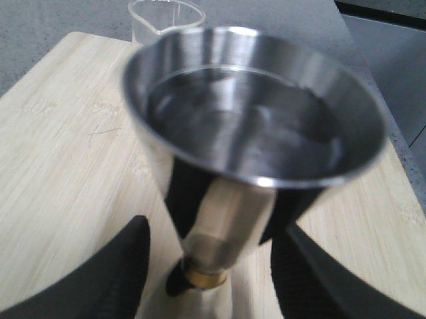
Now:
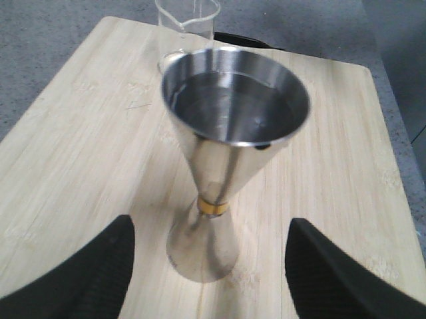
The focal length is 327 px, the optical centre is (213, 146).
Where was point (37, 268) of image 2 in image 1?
out of view
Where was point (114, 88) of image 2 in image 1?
[75, 110]
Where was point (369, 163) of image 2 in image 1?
[385, 195]
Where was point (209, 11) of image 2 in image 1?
[192, 19]
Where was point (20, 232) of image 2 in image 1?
out of view
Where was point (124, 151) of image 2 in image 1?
[83, 189]
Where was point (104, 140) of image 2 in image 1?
[58, 174]
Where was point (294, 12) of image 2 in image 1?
[280, 34]
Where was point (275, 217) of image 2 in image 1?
hidden
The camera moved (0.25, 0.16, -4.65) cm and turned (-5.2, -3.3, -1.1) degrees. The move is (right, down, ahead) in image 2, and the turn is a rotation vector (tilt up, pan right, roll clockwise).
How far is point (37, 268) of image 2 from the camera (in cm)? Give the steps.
Same point in image 1: out of view, so can't triangulate
Depth by eye ≈ 16.6 cm
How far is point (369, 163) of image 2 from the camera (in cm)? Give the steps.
Same point in image 1: (385, 195)
Lens distortion: small
Corrected for the turn = (385, 195) rotated by (5.2, 3.3, 1.1) degrees = (407, 170)
Shift in x = 407 - 369 = 38 px
Pixels from centre = 407 - 213 = 194 px
Depth = (focal length * move right - pixels from centre * move ahead) / shift = (327 * 0.25 - 194 * (-4.65)) / 38 = (81.75 - (-902.1)) / 38 = 983.85 / 38 = 25.9 cm
